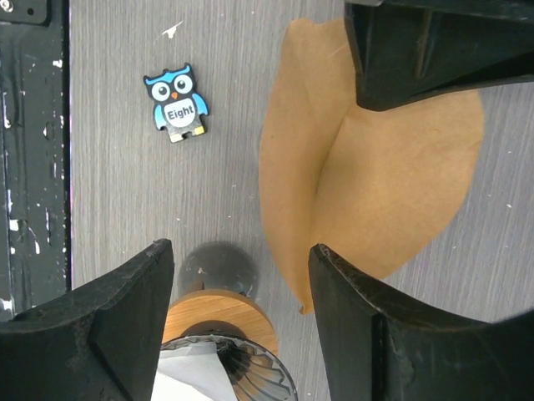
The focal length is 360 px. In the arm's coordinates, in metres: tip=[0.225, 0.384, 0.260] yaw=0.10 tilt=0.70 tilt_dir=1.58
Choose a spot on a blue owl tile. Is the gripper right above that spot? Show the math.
Blue owl tile: pixel (179, 104)
Spot straight below the gripper: (226, 181)
Offset right in the image ≈ -0.045 m
Offset up in the image ≈ 0.079 m
Image right, in the arm's axes = (cos(yaw), sin(yaw)) = (cos(0.10), sin(0.10)) = (0.995, 0.100)
Image up, in the arm's axes = (-sin(yaw), cos(yaw)) = (-0.100, 0.995)
Move = offset right × image right + offset up × image up = -0.045 × (0.995, 0.100) + 0.079 × (-0.100, 0.995) = (-0.053, 0.074) m
New position = tip + move = (0.225, 0.384) + (-0.053, 0.074) = (0.172, 0.458) m
Length of the move = √((-0.053)² + 0.074²) = 0.091 m
Lined up (within 0.02 m)? 0.091 ≥ 0.02, so no
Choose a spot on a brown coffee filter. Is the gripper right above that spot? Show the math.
Brown coffee filter: pixel (365, 171)
Spot straight below the gripper: (226, 181)
Offset right in the image ≈ 0.061 m
Offset up in the image ≈ 0.029 m
Image right, in the arm's axes = (cos(yaw), sin(yaw)) = (cos(0.10), sin(0.10)) = (0.995, 0.100)
Image up, in the arm's axes = (-sin(yaw), cos(yaw)) = (-0.100, 0.995)
Move = offset right × image right + offset up × image up = 0.061 × (0.995, 0.100) + 0.029 × (-0.100, 0.995) = (0.058, 0.035) m
New position = tip + move = (0.225, 0.384) + (0.058, 0.035) = (0.283, 0.419) m
Length of the move = √(0.058² + 0.035²) = 0.068 m
Lined up (within 0.02 m)? 0.068 ≥ 0.02, so no
